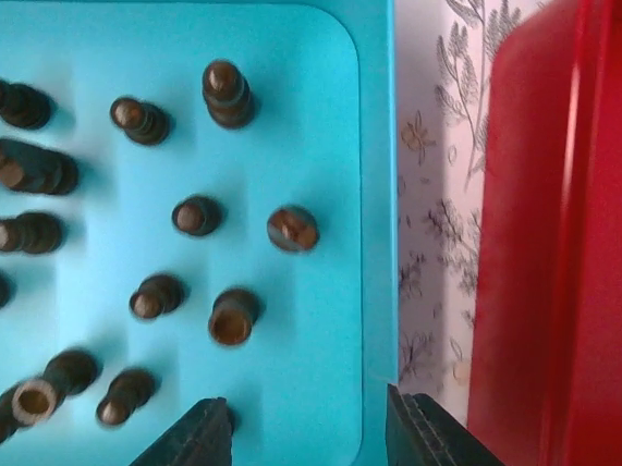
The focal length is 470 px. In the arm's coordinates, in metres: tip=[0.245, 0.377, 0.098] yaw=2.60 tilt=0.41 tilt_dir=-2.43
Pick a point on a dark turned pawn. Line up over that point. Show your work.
Dark turned pawn: at (13, 100)
Going straight down, the gripper lands at: (292, 335)
Offset right in the image ≈ -0.087 m
Offset up in the image ≈ 0.081 m
Image right, in the arm's axes = (cos(yaw), sin(yaw)) = (cos(2.60), sin(2.60)) = (-0.857, 0.516)
Image up, in the arm's axes = (-sin(yaw), cos(yaw)) = (-0.516, -0.857)
Move = offset right · image right + offset up · image up = -0.087 · (-0.857, 0.516) + 0.081 · (-0.516, -0.857) = (0.033, -0.114) m
Goal = tip + move = (0.245, 0.377) + (0.033, -0.114) = (0.278, 0.263) m
Distance to move = √(0.033² + (-0.114)²) = 0.119 m
Already lined up (within 0.02 m)? 0.119 ≥ 0.02, so no
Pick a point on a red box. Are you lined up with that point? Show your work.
Red box: at (620, 375)
Going straight down, the gripper lands at: (292, 335)
Offset right in the image ≈ 0.133 m
Offset up in the image ≈ -0.021 m
Image right, in the arm's axes = (cos(yaw), sin(yaw)) = (cos(2.60), sin(2.60)) = (-0.857, 0.516)
Image up, in the arm's axes = (-sin(yaw), cos(yaw)) = (-0.516, -0.857)
Move = offset right · image right + offset up · image up = 0.133 · (-0.857, 0.516) + (-0.021) · (-0.516, -0.857) = (-0.103, 0.087) m
Goal = tip + move = (0.245, 0.377) + (-0.103, 0.087) = (0.142, 0.464) m
Distance to move = √((-0.103)² + 0.087²) = 0.135 m
Lined up (within 0.02 m)? 0.135 ≥ 0.02, so no
